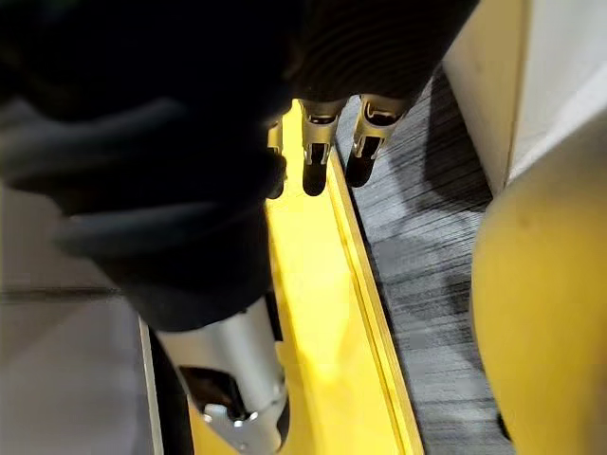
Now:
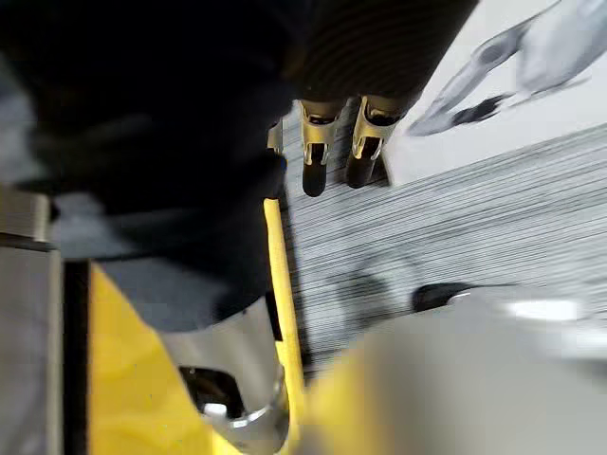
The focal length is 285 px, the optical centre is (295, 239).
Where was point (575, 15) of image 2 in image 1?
out of view
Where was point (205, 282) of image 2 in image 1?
on the gripper
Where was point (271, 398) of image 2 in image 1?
on the gripper
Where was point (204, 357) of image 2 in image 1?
on the gripper
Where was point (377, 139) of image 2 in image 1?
on the gripper
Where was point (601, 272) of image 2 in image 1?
out of view
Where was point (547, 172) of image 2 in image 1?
out of view
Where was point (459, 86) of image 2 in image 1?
out of view
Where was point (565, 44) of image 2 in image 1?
out of view
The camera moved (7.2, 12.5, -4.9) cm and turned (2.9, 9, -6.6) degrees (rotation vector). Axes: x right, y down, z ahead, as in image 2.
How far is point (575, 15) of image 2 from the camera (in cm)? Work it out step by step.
Match in image 1: out of view, so can't triangulate
Estimated depth ≈ 25.0 cm
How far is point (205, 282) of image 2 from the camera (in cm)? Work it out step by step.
Match in image 1: it moves with the camera, so can't triangulate
Estimated depth ≈ 6.2 cm
